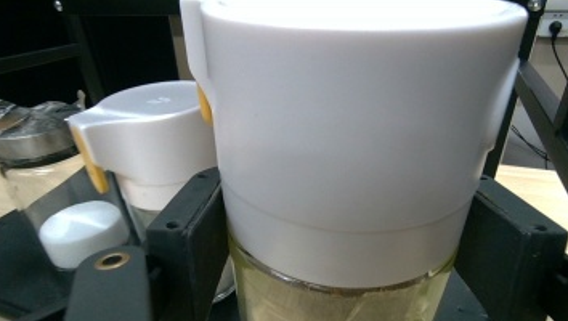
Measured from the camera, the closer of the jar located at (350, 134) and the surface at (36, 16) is the jar located at (350, 134).
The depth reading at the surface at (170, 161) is 16.4cm.
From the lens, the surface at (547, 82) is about 127.1cm away.
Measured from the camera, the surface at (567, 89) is 11.7cm away.
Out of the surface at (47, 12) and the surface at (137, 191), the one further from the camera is the surface at (47, 12).
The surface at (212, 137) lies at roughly 17.3cm from the camera.
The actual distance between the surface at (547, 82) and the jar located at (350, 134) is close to 161.1cm.
